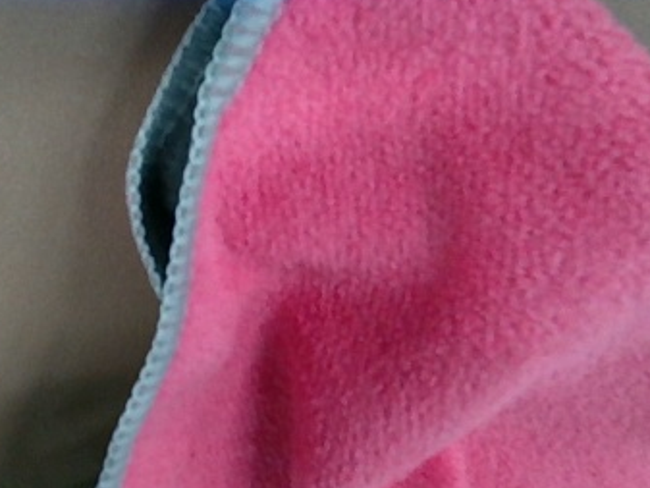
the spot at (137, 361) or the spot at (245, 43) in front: spot at (245, 43)
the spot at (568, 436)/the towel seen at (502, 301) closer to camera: towel seen at (502, 301)
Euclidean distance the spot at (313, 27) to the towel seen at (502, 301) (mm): 55
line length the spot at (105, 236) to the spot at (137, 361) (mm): 27
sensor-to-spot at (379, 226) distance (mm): 125
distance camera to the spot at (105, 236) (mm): 134
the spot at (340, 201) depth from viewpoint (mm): 122
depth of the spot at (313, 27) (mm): 112
